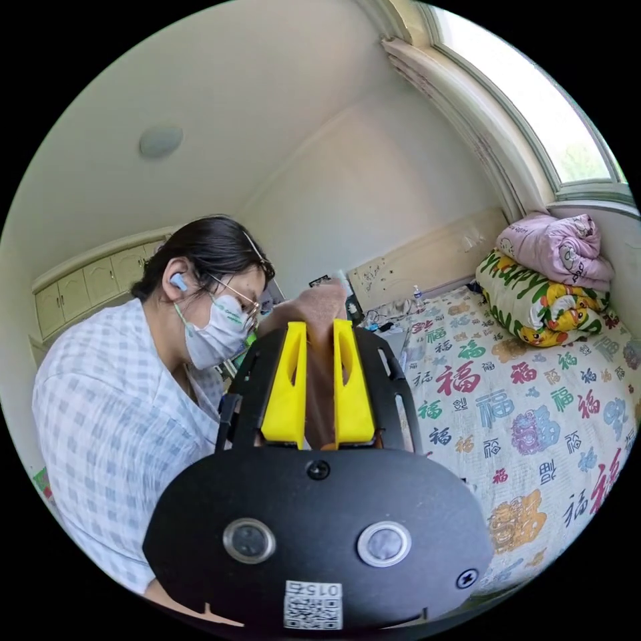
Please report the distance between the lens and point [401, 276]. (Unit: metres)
The scene depth at point [401, 276] is 1.76 metres.
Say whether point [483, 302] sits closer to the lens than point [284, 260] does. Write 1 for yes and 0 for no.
1
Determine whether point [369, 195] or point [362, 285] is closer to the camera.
Of point [369, 195] and point [362, 285], the lower depth value goes to point [369, 195].
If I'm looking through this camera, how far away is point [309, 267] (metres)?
The scene depth at point [309, 267] is 2.22 metres.
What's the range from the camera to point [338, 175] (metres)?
Point [338, 175] sits 1.63 metres from the camera.
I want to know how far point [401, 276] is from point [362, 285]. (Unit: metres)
The straight-line distance between point [401, 276] and point [362, 285] is 0.44 metres.
